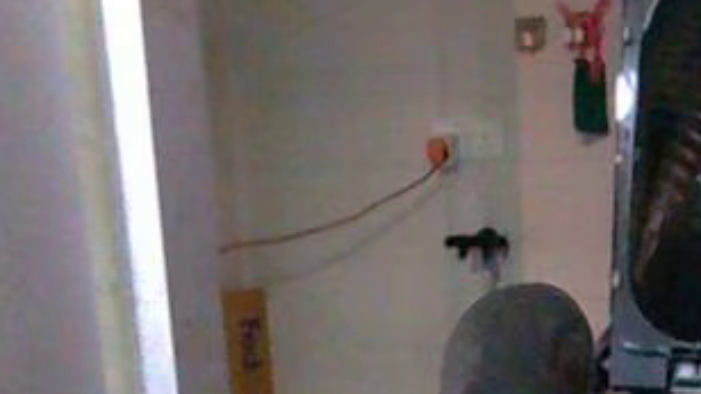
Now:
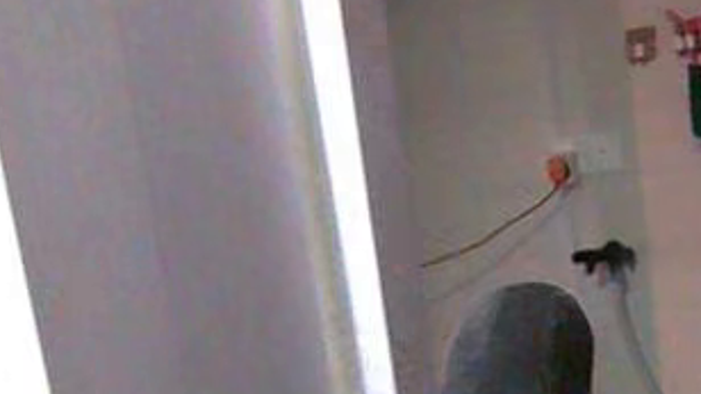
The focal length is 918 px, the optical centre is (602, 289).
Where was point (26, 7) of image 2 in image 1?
out of view
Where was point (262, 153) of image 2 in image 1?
[34, 108]
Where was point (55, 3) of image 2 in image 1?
out of view
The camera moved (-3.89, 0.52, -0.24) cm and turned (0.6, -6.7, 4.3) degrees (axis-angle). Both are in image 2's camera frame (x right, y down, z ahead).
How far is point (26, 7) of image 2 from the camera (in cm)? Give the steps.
Match in image 1: out of view, so can't triangulate
Depth ≈ 27.8 cm
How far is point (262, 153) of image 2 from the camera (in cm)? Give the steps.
Match in image 1: (34, 108)
Lens distortion: small
Corrected for the turn = (34, 108) rotated by (-0.6, 6.7, -4.3) degrees = (163, 165)
Parallax in x = 163 − 262 = -99 px
Pixels from centre = 163 − 602 = -439 px
Depth = (focal length × move right − pixels from centre × move ahead) / parallax = (918 × (-3.89) − (-439) × (-0.24)) / (-99) = (-3571.02 − 105.36) / (-99) = -3676.38 / (-99) = 37.1 cm
